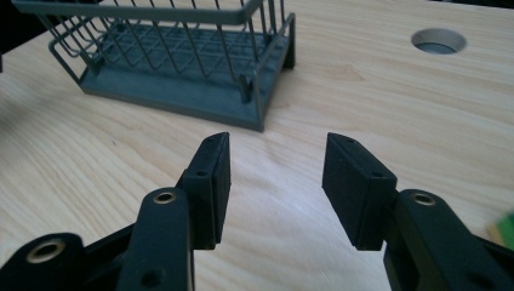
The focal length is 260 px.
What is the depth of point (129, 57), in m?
0.286
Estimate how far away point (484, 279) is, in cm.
4.8
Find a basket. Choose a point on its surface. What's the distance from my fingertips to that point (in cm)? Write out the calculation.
Where the fingertips would meet: at (277, 160), depth: about 11.2 cm
Basket: at (209, 73), depth: about 24.5 cm
Forward = object depth - fingertip depth = 24.5 - 11.2 = 13.3 cm
Right of the fingertips: about -5.3 cm
Down from the fingertips: about -7.3 cm
Straight-line distance = sqrt(forward^2 + right^2 + down^2) = sqrt(13.3^2 + (-5.3)^2 + (-7.3)^2) = 16.1 cm
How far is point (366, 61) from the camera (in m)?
0.266
